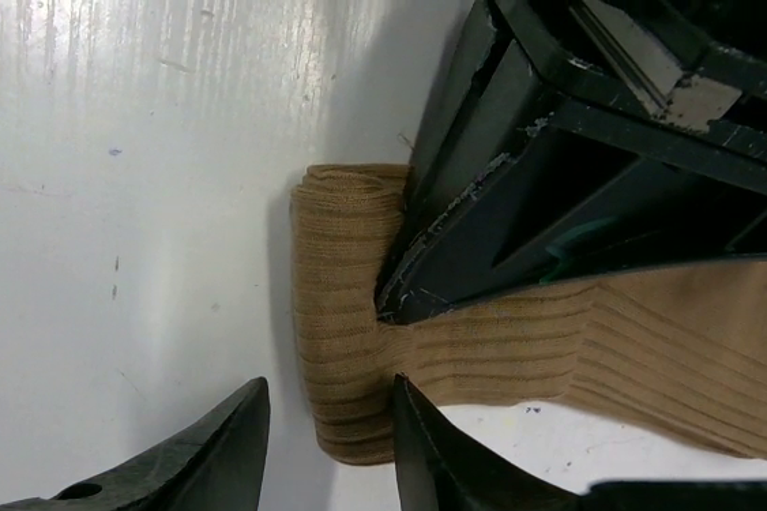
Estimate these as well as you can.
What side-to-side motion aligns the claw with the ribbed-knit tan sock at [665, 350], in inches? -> 4.8 inches to the right
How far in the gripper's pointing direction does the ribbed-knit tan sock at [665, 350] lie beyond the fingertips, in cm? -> 3.8 centimetres
